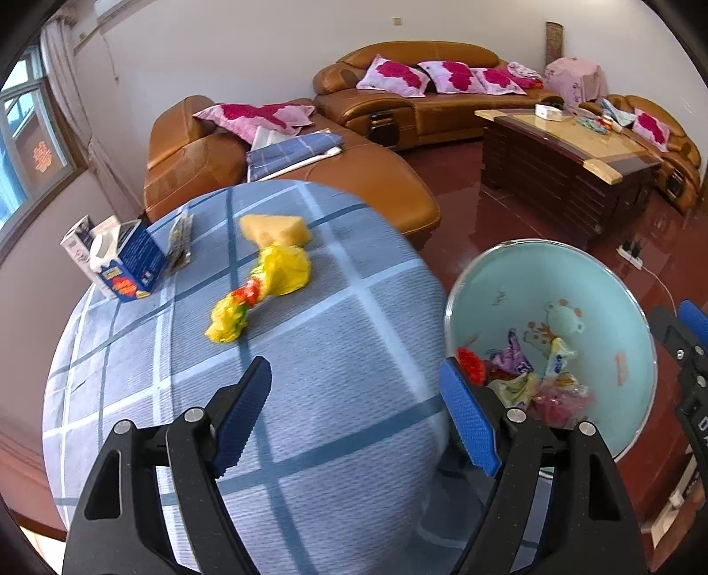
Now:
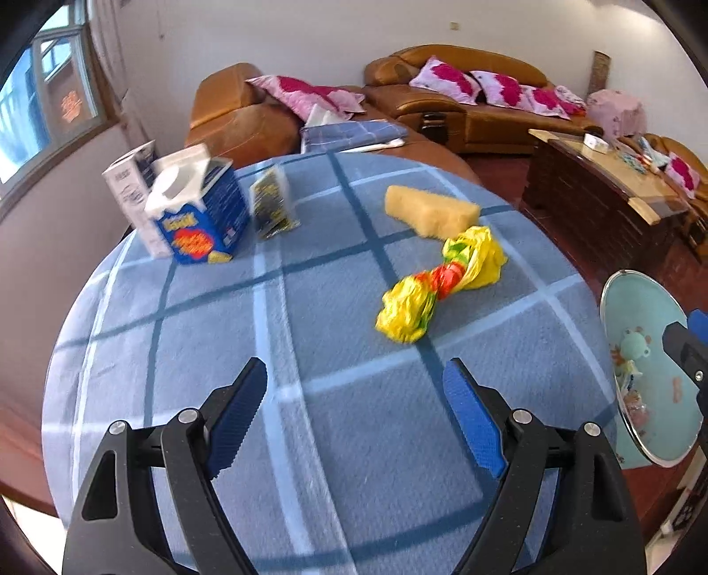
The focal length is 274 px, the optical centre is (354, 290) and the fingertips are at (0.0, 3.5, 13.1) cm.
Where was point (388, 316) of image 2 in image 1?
[212, 326]
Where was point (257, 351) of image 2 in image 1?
[154, 359]
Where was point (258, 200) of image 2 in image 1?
[171, 243]
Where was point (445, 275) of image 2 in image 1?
[249, 288]
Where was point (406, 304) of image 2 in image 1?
[222, 316]
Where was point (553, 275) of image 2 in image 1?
[377, 267]
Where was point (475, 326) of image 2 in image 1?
[284, 325]
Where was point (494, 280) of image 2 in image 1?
[301, 284]
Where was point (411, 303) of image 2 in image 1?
[226, 314]
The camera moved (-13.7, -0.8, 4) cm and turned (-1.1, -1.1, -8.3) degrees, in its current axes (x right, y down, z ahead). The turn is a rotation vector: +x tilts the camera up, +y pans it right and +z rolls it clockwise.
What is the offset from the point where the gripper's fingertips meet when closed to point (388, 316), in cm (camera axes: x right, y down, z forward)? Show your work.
Match in image 1: (212, 326)
Lens distortion: too large to triangulate
Depth: about 16.4 cm
Right of the camera = (x - centre x) * depth / focal length = (388 - 354) * 16.4 / 274 = 2.0 cm
Down from the camera = (y - centre y) * depth / focal length = (316 - 290) * 16.4 / 274 = 1.6 cm
From the fingertips = (right, down, depth) - fingertips = (2.0, 1.6, 16.4) - (0.0, 3.5, 13.1) = (2.0, -1.9, 3.3) cm
Between the fingers? no
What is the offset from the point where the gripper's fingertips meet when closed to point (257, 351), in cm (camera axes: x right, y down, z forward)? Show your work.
Match in image 1: (154, 359)
Lens distortion: too large to triangulate
Depth: about 17.8 cm
Right of the camera: about -6.7 cm
Down from the camera: about 4.2 cm
From the fingertips = (right, down, depth) - fingertips = (-6.7, 4.2, 17.8) - (0.0, 3.5, 13.1) = (-6.7, 0.7, 4.7) cm
Between the fingers? no
